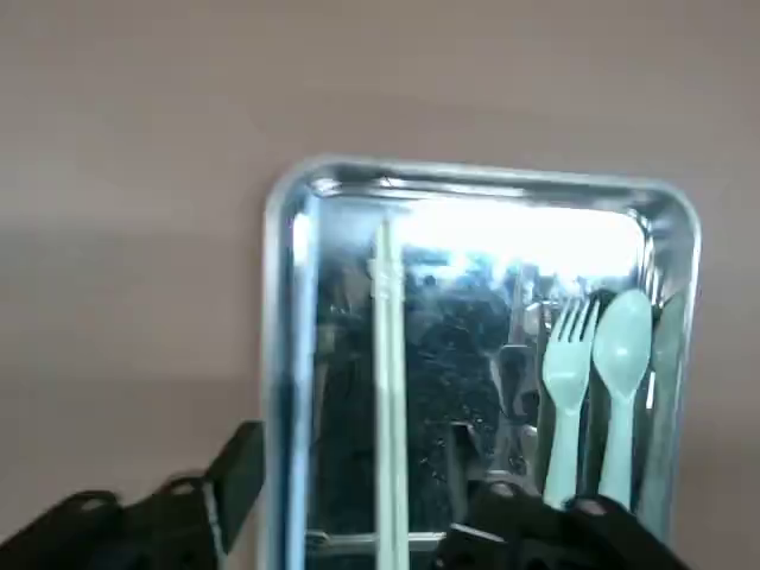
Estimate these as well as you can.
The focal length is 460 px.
[request] The spoon at 624,333 right of the gripper?
[reply] yes
[request] Vertical misalignment, gripper frame, to the spoon at 624,333: how much and which way?
[reply] up by 0.7 inches
[request] Need depth of the spoon at 624,333 from the camera.
[reply] 9.3 inches
